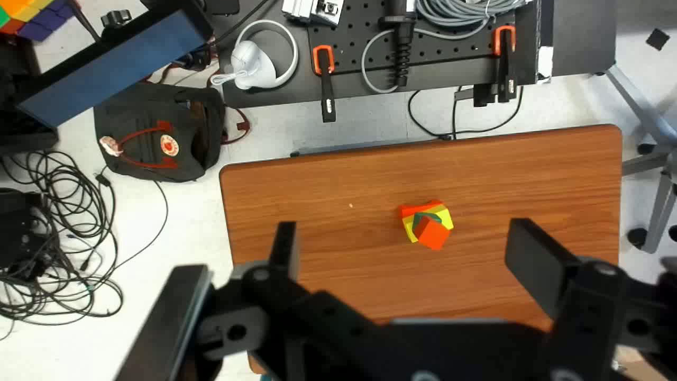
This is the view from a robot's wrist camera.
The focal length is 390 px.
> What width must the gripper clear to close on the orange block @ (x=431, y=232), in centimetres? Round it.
4 cm, roughly.
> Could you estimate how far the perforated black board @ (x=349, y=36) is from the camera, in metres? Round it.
Maybe 0.57 m.
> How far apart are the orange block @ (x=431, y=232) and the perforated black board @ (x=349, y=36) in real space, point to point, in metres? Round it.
Somewhere around 0.31 m.
